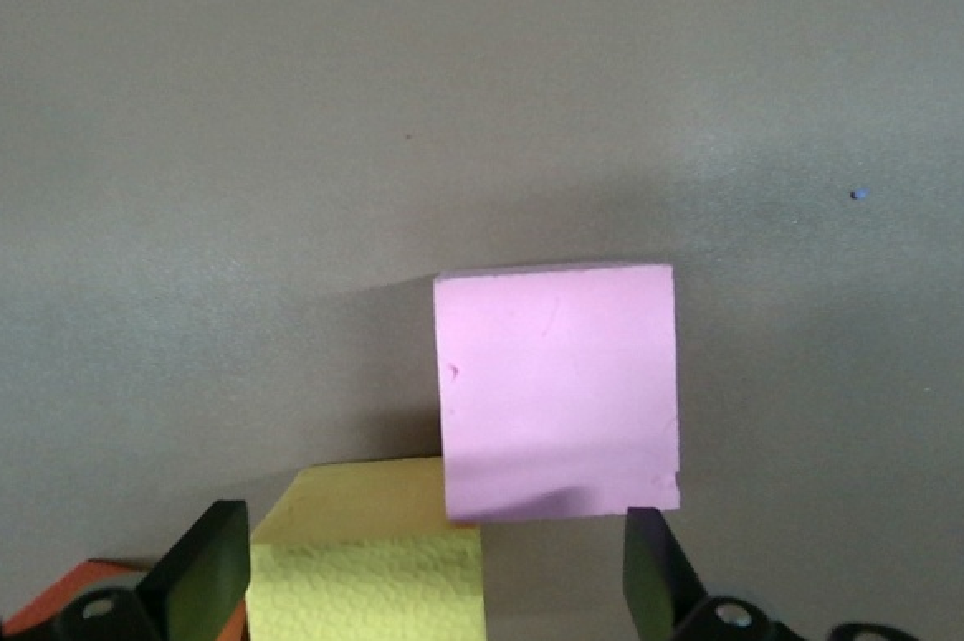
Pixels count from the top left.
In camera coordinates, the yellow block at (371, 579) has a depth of 6.3 inches.
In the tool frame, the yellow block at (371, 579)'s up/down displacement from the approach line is 0.3 inches down.
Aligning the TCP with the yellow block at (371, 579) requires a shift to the left.
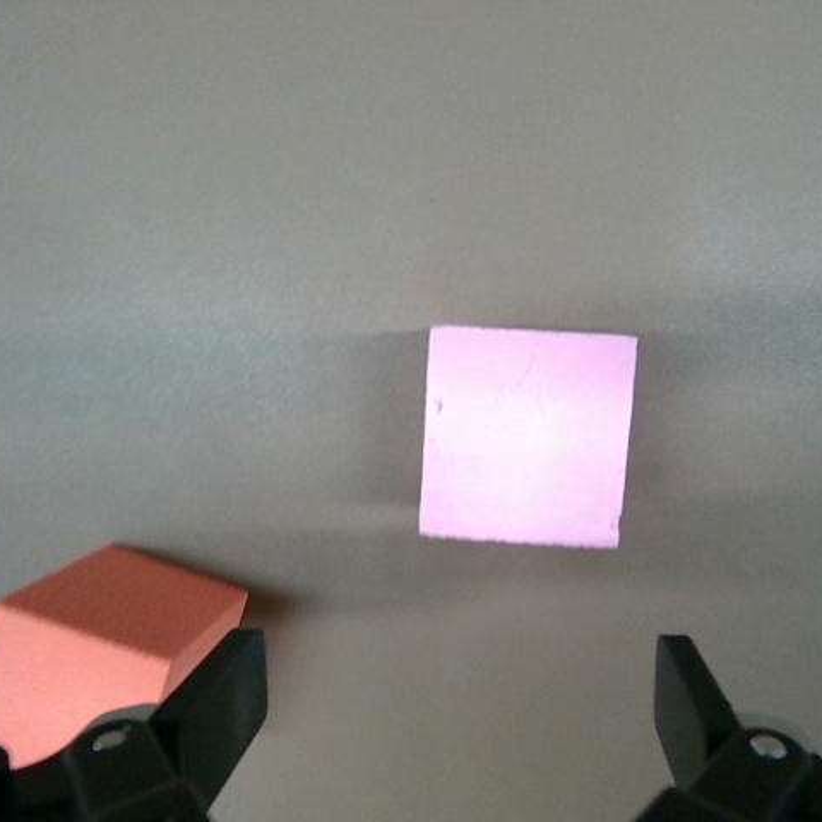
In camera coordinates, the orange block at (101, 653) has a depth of 8.0 inches.
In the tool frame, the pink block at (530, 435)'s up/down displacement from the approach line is 2.1 inches up.
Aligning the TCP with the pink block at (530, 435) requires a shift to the right.
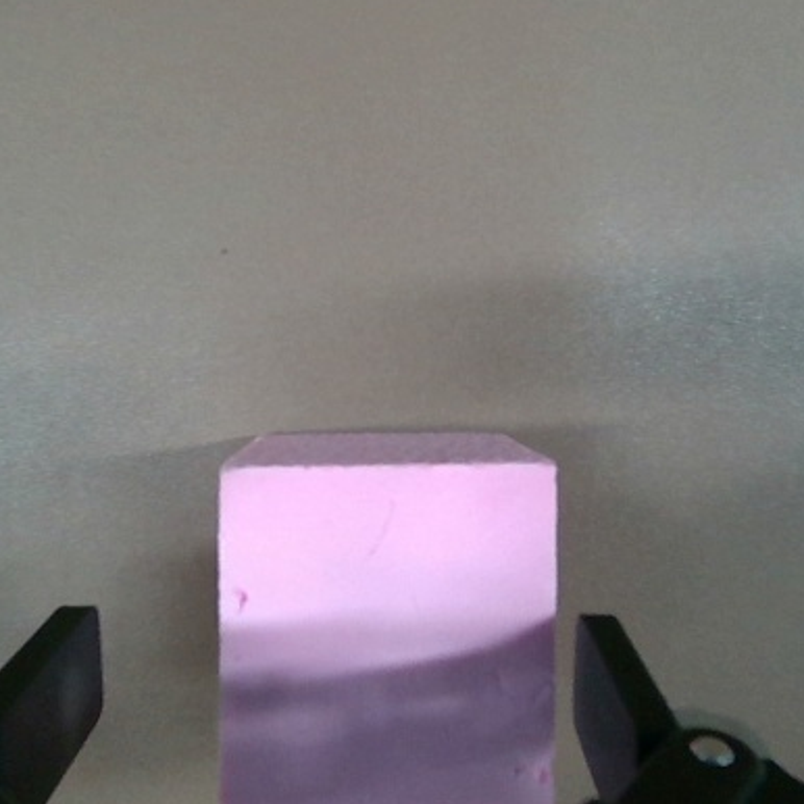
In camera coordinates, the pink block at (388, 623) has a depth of 5.6 inches.
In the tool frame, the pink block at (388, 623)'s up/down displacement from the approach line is 0.6 inches up.
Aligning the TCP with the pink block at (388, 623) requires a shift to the right.
